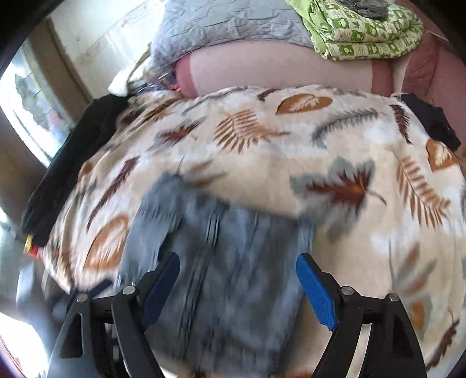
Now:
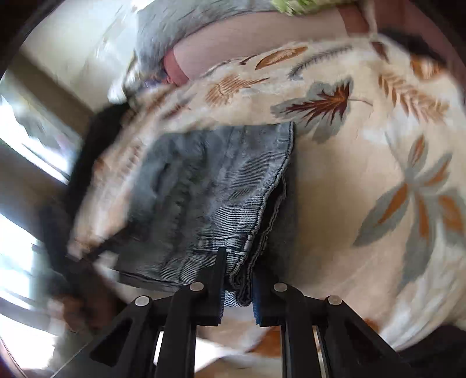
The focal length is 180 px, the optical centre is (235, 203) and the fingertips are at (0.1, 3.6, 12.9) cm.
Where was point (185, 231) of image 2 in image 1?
[197, 326]
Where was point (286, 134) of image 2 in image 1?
[305, 249]
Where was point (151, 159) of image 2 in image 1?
[151, 211]
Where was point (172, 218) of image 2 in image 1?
[183, 306]
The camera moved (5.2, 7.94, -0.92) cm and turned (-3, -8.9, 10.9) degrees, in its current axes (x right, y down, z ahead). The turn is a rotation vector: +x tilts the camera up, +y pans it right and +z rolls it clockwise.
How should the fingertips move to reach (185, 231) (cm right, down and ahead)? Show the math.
In image 1: (197, 326)
Lens distortion: too large to triangulate
Estimated depth ≈ 14.6 cm
Right of the camera = (x - centre x) × depth / focal length = (185 - 235) × 14.6 / 180 = -4.1 cm
Down from the camera = (y - centre y) × depth / focal length = (231 - 203) × 14.6 / 180 = 2.3 cm
Offset = (right, down, depth) - fingertips = (-4.1, 2.3, 14.6) - (0.1, 3.6, 12.9) = (-4.2, -1.3, 1.7) cm
Is that point where the fingertips would close? no
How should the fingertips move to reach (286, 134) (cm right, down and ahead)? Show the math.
In image 1: (305, 249)
Lens distortion: too large to triangulate
Estimated depth ≈ 16.4 cm
Right of the camera ≈ 5.1 cm
Down from the camera ≈ -6.8 cm
Offset = (right, down, depth) - fingertips = (5.1, -6.8, 16.4) - (0.1, 3.6, 12.9) = (5.0, -10.4, 3.5) cm
Is that point where the fingertips would close? no
